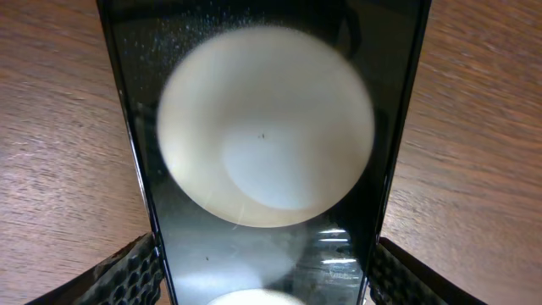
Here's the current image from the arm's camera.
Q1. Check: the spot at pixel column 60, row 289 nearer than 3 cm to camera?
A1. no

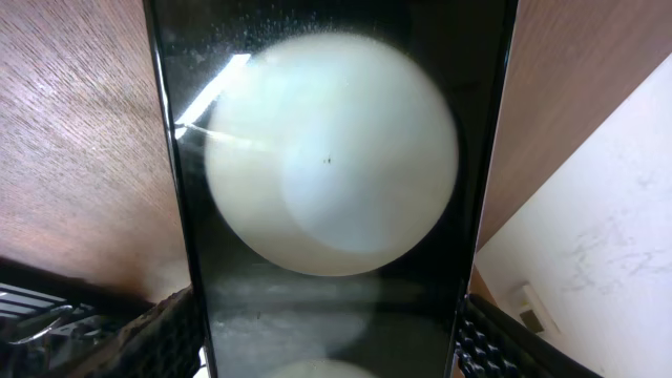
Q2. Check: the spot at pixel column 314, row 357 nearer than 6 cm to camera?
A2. no

